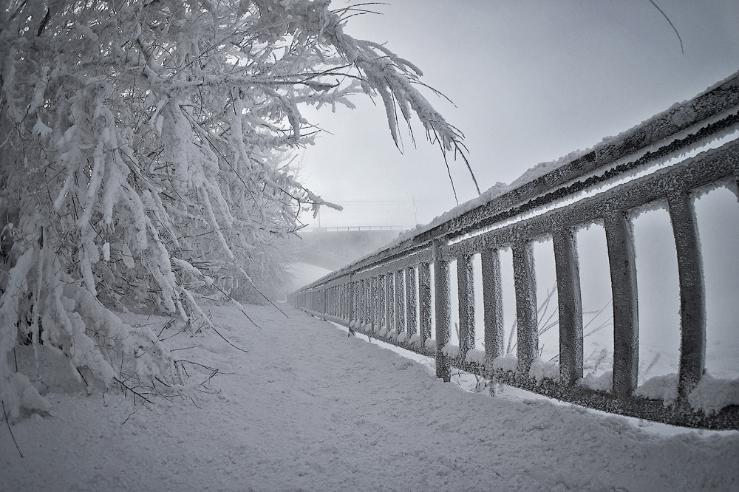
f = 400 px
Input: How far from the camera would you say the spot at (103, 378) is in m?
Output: ~1.46 m
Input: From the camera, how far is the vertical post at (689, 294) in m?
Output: ~1.31 m
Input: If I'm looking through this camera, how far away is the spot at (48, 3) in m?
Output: ~1.50 m
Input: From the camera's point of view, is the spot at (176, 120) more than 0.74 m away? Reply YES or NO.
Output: YES
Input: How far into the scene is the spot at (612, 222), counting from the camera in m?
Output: ~1.38 m
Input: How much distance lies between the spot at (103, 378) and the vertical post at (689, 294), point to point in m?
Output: ~2.03 m
